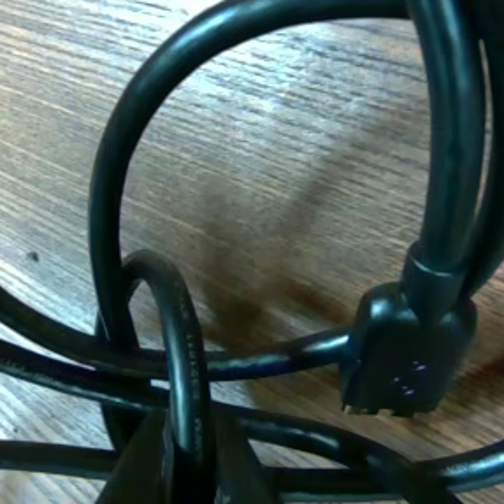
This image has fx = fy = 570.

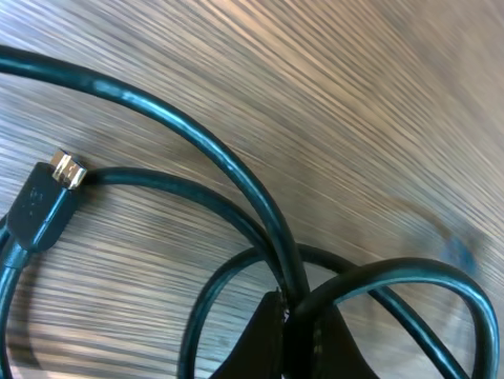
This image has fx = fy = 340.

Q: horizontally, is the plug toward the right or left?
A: left
